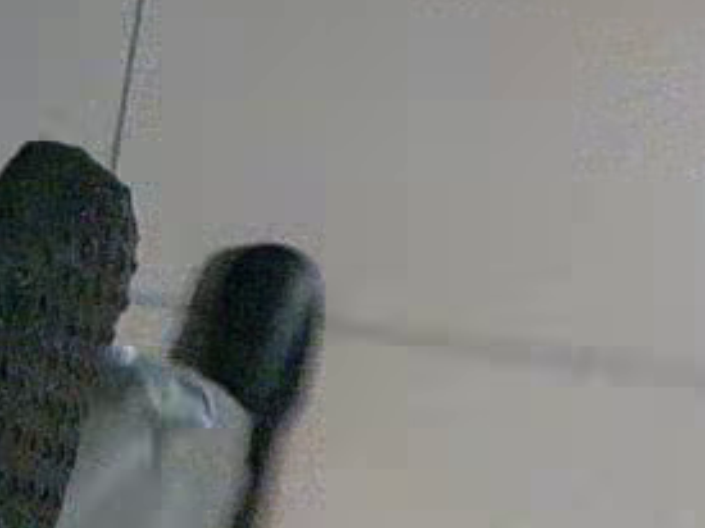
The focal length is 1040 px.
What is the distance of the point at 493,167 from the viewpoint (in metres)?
0.617

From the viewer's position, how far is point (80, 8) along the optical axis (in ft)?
2.002

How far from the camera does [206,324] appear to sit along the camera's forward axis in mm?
621

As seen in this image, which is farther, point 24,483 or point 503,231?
point 503,231

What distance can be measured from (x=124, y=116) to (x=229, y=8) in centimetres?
9.1

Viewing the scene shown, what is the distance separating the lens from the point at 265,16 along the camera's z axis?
0.609m

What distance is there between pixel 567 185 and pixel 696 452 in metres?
0.182

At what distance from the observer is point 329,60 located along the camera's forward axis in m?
0.611

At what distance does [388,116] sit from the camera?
2.015ft

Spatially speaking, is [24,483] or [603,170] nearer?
[24,483]

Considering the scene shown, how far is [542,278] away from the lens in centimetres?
62.4

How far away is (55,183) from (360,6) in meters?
0.538

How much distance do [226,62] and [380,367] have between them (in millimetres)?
207

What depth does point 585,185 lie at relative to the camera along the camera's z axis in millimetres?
619

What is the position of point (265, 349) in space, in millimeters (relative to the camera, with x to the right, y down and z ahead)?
(-50, 49, 604)

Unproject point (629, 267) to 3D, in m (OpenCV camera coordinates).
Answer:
(0.171, 0.003, 0.623)

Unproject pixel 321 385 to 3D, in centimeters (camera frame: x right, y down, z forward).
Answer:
(-1.8, 7.3, 63.1)

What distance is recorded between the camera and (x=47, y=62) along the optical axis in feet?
2.012

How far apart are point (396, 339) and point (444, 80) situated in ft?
0.525

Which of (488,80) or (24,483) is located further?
(488,80)

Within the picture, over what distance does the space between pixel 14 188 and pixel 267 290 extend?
51.6cm
